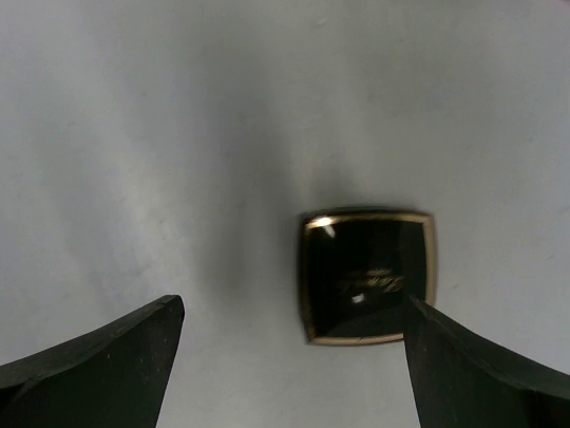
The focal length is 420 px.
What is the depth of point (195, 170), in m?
0.193
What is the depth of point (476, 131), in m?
0.205
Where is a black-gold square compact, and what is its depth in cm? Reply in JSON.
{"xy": [369, 275], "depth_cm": 19.6}
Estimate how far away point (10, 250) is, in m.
0.191
